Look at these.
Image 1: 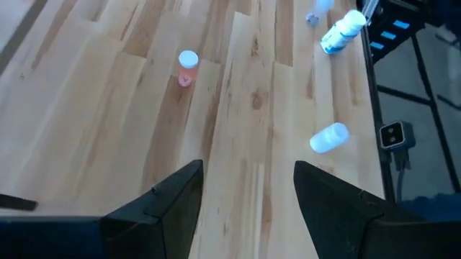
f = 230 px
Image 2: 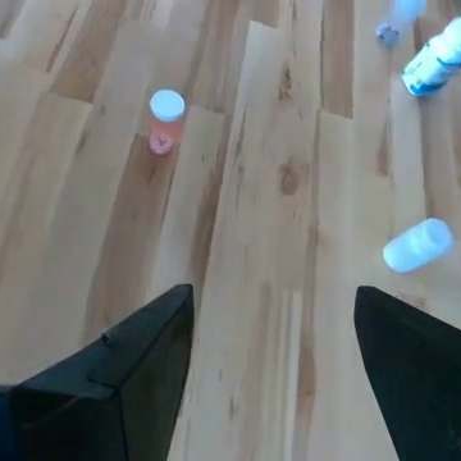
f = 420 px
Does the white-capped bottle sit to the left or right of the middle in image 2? right
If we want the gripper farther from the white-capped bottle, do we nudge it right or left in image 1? left
